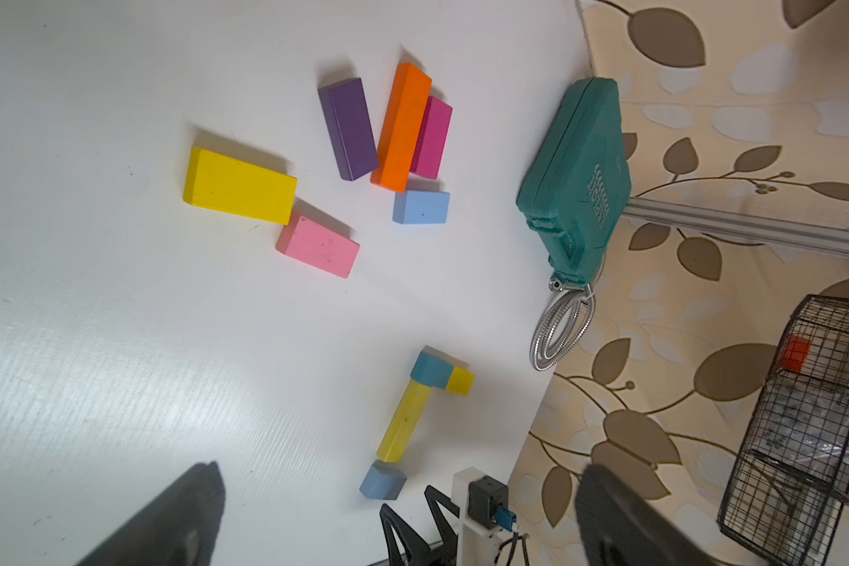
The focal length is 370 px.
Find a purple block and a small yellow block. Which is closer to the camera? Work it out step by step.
Purple block: at (344, 104), depth ≈ 25.2 cm
Small yellow block: at (227, 185), depth ≈ 21.2 cm
Compare the depths: 21.2 < 25.2
Answer: small yellow block
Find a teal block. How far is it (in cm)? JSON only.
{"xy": [432, 370], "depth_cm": 41.8}
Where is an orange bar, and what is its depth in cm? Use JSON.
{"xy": [410, 93], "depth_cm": 28.7}
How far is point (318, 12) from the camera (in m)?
0.23
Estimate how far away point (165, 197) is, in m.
0.20
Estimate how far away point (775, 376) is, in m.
0.54
